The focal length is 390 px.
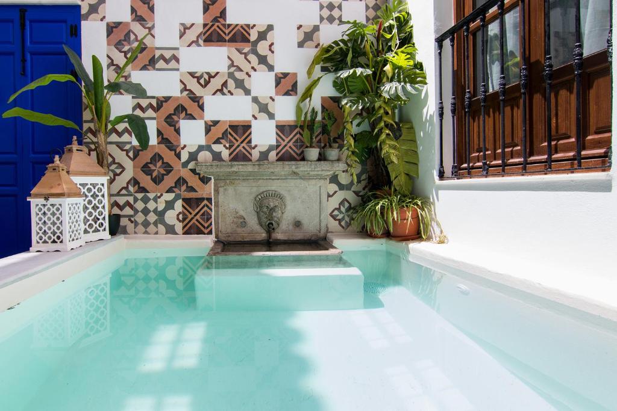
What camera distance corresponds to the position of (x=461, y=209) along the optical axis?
3127 mm

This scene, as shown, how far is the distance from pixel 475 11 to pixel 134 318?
313 cm

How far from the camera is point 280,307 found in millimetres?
2270

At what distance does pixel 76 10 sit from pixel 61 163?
204 centimetres

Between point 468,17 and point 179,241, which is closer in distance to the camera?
point 468,17

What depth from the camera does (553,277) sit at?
198 cm

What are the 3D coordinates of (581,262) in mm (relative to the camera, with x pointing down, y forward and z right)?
(282, 1955, 1358)

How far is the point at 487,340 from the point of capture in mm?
1700

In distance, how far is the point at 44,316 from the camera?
2049 mm

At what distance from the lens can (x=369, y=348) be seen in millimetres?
1675

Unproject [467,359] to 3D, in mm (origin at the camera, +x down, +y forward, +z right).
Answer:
(600, 1530, 618)

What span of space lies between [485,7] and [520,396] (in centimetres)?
267

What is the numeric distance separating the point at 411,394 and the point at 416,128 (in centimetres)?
323

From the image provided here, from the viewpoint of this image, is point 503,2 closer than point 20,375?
No

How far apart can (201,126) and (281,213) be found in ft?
4.45

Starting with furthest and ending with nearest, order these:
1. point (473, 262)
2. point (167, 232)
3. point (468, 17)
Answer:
point (167, 232), point (468, 17), point (473, 262)

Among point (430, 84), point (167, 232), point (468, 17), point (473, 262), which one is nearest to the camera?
point (473, 262)

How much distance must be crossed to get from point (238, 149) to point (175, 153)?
0.71 meters

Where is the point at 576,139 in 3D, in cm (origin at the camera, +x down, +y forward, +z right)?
(-37, 223, 152)

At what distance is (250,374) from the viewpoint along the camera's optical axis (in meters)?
1.43

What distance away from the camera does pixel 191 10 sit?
4461 mm

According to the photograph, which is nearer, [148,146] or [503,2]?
[503,2]

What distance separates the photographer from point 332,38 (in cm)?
455
